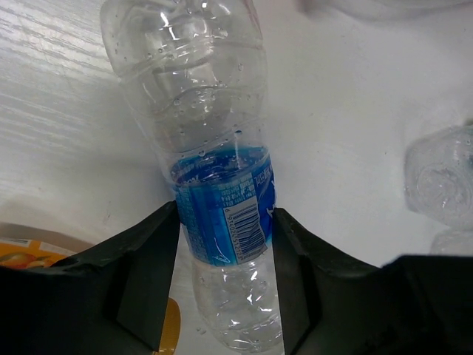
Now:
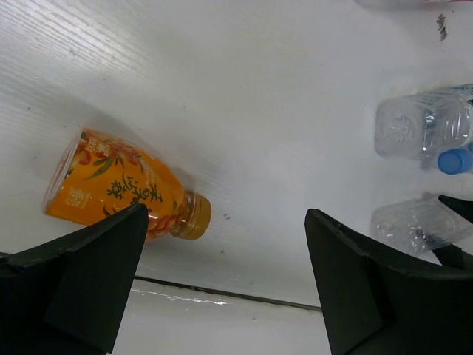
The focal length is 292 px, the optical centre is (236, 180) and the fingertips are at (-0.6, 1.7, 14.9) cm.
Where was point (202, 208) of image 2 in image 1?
out of view
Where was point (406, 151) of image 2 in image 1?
[454, 216]
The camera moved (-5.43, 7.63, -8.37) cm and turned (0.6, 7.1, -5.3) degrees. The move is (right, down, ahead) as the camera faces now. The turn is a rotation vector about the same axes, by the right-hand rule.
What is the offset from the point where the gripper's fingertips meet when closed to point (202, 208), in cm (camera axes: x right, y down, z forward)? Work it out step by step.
Same point in image 1: out of view, so can't triangulate
Depth ~ 23.6 cm
Right of the camera = (x - centre x) * depth / focal length = (202 - 236) * 23.6 / 292 = -2.7 cm
Down from the camera = (y - centre y) * depth / focal length = (208 - 180) * 23.6 / 292 = 2.3 cm
From the fingertips = (right, down, depth) - fingertips = (-2.7, 2.3, 23.6) - (-0.6, 1.7, 14.9) = (-2.1, 0.6, 8.7) cm
Would closing now pinch that exact spot? no
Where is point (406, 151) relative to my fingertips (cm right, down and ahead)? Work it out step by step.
Same point in image 1: (454, 216)
Lens distortion: small
Without the rotation = (454, 216) rotated by (-0.6, -7.1, 5.3) degrees = (399, 233)
Parallax in y = 233 - 151 = 82 px
Pixels from centre = 233 - 180 = 53 px
Depth = (focal length * move down - pixels from centre * move ahead) / parallax = (292 * 7.63 - 53 * (-8.37)) / 82 = (2227.96 - (-443.61)) / 82 = 2671.57 / 82 = 32.6 cm
Right of the camera ~ 19.3 cm
Down from the camera ~ -3.3 cm
From the fingertips = (right, down, depth) - fingertips = (19.3, -3.3, 32.6) - (-0.6, 1.7, 14.9) = (19.9, -5.0, 17.7) cm
Would closing now pinch that exact spot? no
